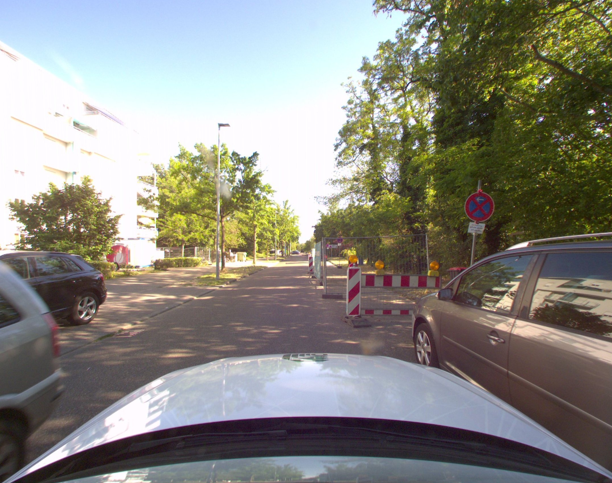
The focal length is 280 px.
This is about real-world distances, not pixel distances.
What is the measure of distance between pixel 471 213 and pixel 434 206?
16.9ft

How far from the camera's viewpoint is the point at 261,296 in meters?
9.54

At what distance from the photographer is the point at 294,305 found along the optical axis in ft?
25.7

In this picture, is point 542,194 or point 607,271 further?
point 542,194

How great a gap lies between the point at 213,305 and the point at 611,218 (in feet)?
30.4

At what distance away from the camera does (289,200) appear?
79.7 m

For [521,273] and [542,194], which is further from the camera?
[542,194]

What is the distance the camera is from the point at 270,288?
11729 mm

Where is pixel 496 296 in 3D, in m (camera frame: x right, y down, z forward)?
(1.61, 0.46, 2.36)

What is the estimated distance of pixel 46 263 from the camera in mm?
2182

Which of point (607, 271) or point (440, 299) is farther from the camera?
point (440, 299)

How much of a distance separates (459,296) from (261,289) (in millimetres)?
9394

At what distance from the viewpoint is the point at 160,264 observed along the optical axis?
21762 mm

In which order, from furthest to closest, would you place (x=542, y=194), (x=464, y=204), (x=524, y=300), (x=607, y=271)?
(x=542, y=194) > (x=464, y=204) > (x=524, y=300) > (x=607, y=271)

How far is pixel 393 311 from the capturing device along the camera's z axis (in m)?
6.28

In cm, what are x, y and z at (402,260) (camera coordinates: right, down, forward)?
(473, 96, 1370)

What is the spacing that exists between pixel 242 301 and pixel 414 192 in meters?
10.7

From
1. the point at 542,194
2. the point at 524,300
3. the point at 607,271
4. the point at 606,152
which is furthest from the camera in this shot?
the point at 606,152

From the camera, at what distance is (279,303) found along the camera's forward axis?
8.21 metres

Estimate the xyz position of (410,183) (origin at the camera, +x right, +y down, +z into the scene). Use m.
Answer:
(2.76, -1.52, 7.41)

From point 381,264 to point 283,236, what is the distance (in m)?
49.3

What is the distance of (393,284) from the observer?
6273 millimetres

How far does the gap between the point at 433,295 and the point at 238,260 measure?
134ft
